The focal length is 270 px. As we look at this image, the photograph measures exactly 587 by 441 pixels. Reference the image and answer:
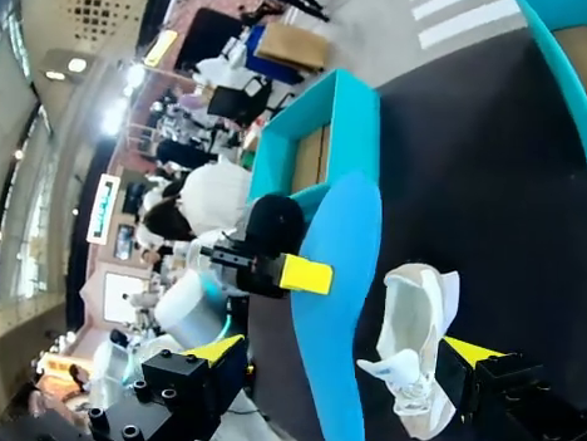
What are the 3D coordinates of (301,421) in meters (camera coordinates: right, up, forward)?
(-0.004, -0.543, 0.573)

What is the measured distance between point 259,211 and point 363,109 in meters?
0.397

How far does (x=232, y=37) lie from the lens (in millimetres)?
4710

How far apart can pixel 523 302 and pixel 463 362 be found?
30.9 cm

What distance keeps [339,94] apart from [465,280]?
428mm

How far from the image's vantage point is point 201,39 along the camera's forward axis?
4.544 metres

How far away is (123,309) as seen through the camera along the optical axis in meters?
5.072

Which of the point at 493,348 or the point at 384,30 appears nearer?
the point at 493,348

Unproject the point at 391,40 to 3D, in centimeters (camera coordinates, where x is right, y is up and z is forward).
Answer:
(74.2, 156.5, 176.7)

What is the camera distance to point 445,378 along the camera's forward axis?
82 millimetres

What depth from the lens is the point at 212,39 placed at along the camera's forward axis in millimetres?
4631

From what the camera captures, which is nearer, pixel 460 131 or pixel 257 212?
pixel 257 212

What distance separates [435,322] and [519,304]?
13.3cm

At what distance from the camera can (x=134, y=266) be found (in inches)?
213.97

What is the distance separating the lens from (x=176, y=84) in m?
4.950

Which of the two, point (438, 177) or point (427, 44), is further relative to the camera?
point (427, 44)

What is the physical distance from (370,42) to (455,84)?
7.137 feet

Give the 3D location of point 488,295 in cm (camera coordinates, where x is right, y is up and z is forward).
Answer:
(27.9, -10.6, 29.4)

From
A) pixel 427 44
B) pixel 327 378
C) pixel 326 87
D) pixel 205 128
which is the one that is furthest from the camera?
pixel 205 128

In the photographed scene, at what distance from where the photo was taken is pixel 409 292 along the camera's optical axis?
1.080 feet

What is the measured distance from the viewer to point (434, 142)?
1.421 feet

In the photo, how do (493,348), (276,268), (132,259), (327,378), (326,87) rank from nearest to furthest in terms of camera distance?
1. (327,378)
2. (276,268)
3. (493,348)
4. (326,87)
5. (132,259)

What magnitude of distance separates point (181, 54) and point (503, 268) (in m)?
6.399
